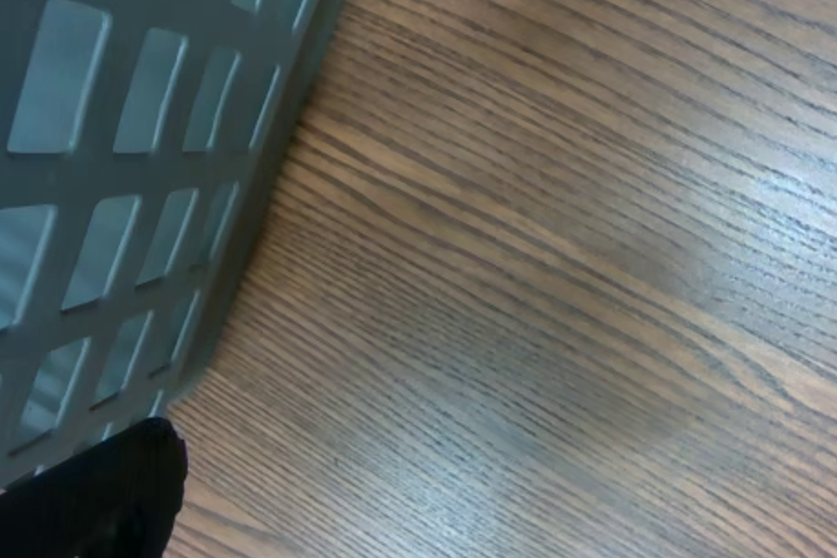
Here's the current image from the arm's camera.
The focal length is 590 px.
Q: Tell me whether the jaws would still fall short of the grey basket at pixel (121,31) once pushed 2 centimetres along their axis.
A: yes
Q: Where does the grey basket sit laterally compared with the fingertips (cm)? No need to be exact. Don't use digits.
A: left: eight centimetres
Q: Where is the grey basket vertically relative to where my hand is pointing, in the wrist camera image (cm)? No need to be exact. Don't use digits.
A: up: six centimetres
